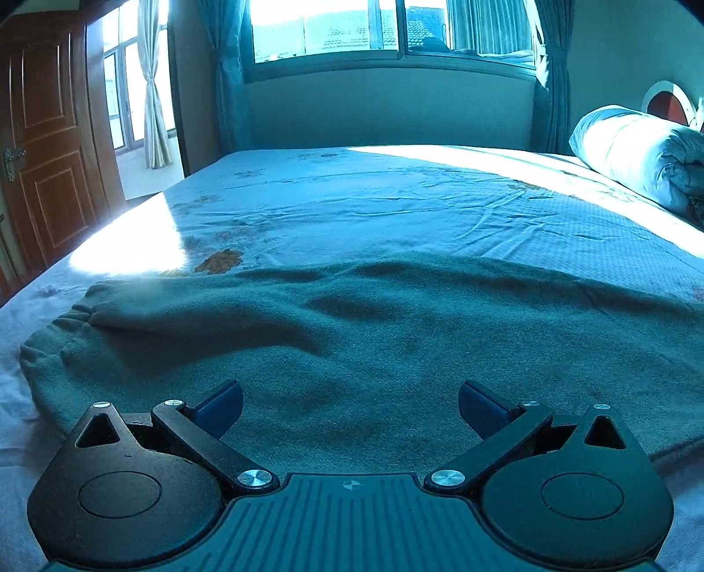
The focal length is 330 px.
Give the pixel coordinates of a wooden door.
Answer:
(48, 131)

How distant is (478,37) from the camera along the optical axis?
1499 millimetres

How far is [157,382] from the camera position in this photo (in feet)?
0.599

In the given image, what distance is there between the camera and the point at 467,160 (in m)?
0.794

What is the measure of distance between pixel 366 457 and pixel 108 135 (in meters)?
2.606

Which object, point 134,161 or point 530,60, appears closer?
point 530,60

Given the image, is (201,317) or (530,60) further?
(530,60)

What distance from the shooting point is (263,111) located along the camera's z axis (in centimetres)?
142.8

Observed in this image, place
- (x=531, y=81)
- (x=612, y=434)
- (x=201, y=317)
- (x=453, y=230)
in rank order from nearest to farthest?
(x=612, y=434), (x=201, y=317), (x=453, y=230), (x=531, y=81)

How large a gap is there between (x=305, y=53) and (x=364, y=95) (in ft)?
1.593

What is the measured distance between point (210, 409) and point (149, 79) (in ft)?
12.704

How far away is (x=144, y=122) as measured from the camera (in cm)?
262.2

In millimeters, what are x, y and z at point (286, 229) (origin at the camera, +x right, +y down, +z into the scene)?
(-86, -103, 429)

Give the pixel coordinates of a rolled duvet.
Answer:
(637,149)

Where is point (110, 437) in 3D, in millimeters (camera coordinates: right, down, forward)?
(-72, 39, 73)

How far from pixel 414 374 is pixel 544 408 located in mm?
101

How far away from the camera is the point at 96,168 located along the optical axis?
5.181ft

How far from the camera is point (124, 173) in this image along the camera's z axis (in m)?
2.892

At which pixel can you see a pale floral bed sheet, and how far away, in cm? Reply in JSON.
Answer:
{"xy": [396, 206], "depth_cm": 46.4}

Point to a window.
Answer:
(374, 26)

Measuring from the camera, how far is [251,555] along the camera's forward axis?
0.133ft
